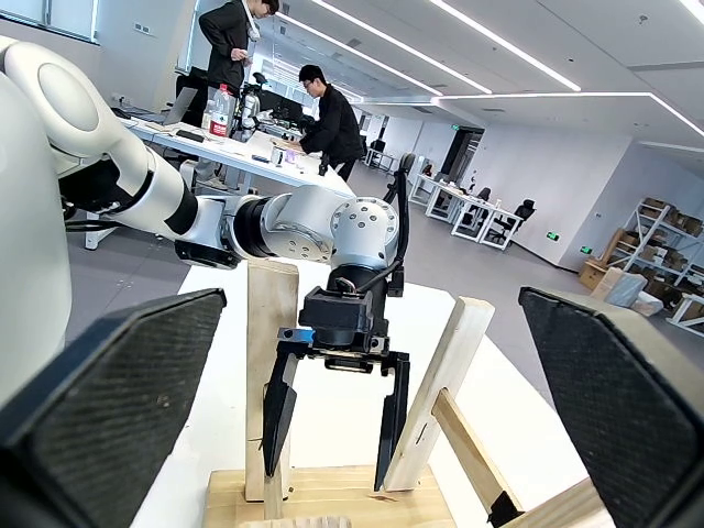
[request] Tell me how far into the scene the surface at (x=179, y=204) sits, measured from the camera. (Unit: inches) Roughly is fine.
[reply] Its depth is about 14 in.
[request] Farther one, the surface at (x=340, y=333) or the surface at (x=25, y=413)?
[reply] Probably the surface at (x=340, y=333).
[request] If you measured from the camera, would the surface at (x=205, y=249) or the surface at (x=321, y=199) be closer?
[reply] It's the surface at (x=321, y=199).
[request] Camera-to-surface at (x=28, y=330) range, in inches? Roughly is fine.
[reply] 9 in.
[request] If I'm looking through this camera, how far away is the surface at (x=519, y=475), in inches? Roughly is fine.
[reply] Looks like 18 in.
